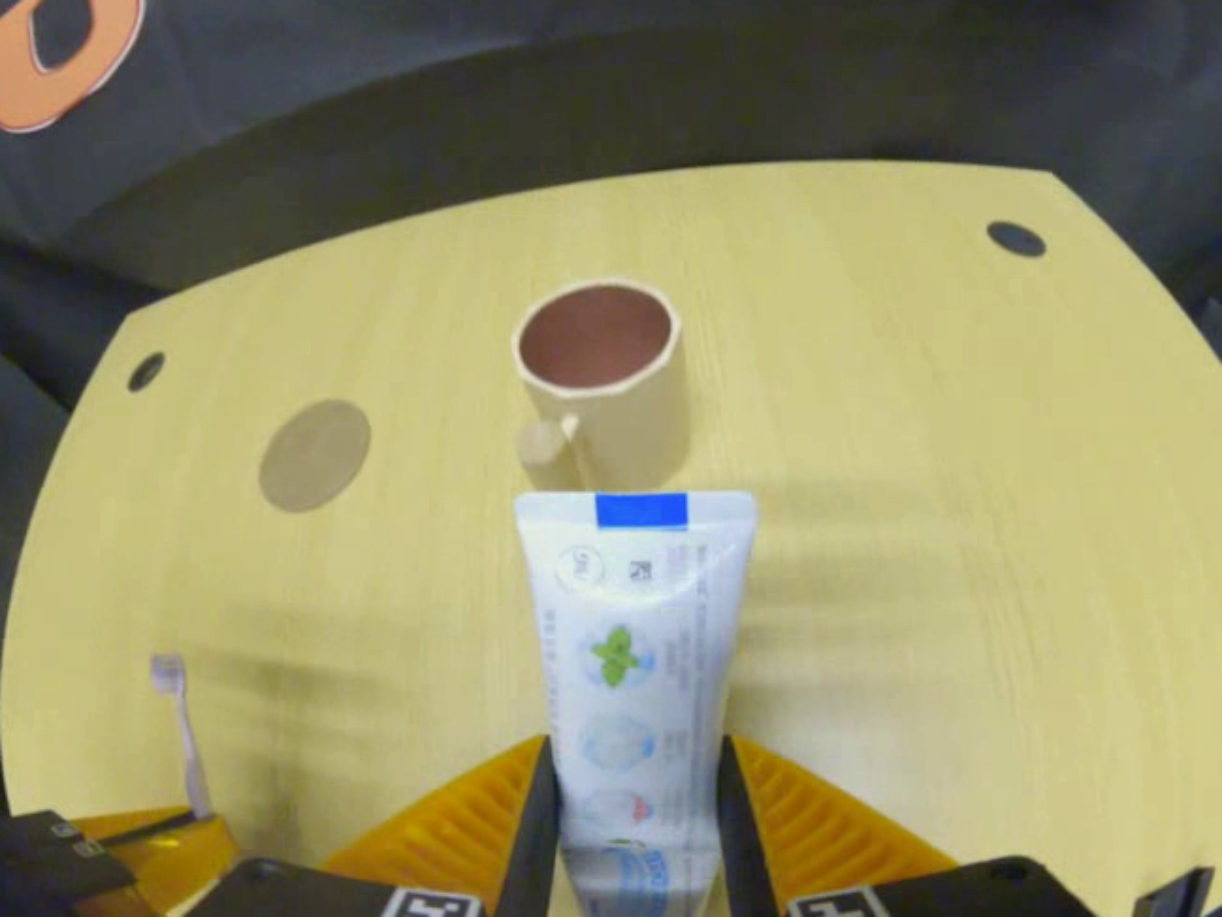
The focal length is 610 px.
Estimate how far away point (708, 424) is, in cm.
35.1
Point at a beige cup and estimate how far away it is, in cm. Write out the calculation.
Pixel: (601, 441)
Opposite edges: (528, 389), (684, 381)
Span in the image = sqrt((684 - 528)^2 + (389 - 381)^2) = 156 px
Actual span: about 6.9 cm
Distance = focal length * actual span / span in the image = 610 * 6.9 / 156 = 27.0 cm
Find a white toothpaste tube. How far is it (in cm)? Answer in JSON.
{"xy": [635, 560], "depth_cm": 11.4}
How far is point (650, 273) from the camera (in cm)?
44.3
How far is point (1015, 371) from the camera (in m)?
0.348
